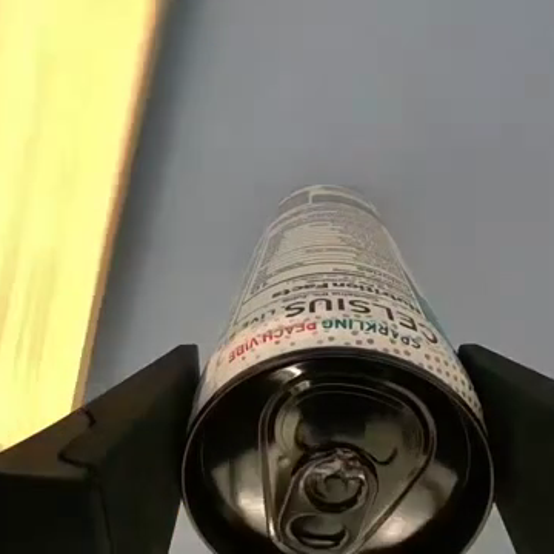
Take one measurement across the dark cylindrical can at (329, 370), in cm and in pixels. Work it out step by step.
True span ≈ 4.6 cm
Endpoints: (205, 370), (463, 370)
Apparent span = 463 - 205 = 258 px
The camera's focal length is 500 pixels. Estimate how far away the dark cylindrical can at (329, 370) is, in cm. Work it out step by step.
Distance from the camera = focal length × true span / apparent span = 500 × 4.6 / 258 = 8.9 cm
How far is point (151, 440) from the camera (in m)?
0.07
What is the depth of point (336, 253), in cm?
12.5
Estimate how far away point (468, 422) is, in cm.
8.3
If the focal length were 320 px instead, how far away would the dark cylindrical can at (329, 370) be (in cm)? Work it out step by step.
Distance from the camera = focal length × true span / apparent span = 320 × 4.6 / 258 = 5.7 cm
